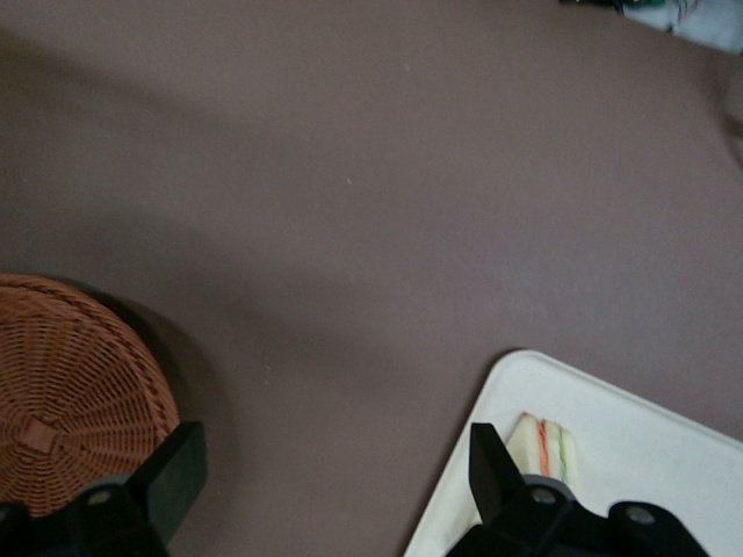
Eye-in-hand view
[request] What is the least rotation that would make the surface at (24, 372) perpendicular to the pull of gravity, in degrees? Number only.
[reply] 4
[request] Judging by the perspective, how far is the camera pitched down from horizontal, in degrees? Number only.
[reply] 87
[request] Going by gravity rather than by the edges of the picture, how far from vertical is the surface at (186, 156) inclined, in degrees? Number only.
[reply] 90
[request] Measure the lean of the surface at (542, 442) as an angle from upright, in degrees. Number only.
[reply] 89
